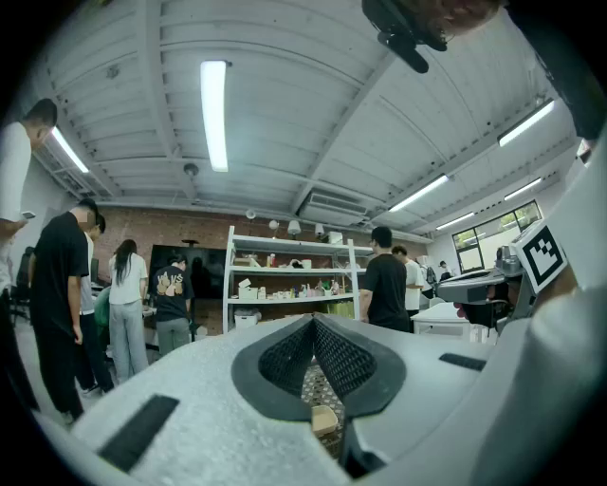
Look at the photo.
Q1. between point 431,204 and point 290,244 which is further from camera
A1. Point 431,204

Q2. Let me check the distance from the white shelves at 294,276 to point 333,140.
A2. Around 2.15 meters

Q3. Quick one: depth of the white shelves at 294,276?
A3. Around 2.52 meters

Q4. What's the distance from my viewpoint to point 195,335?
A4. Around 1.64 meters

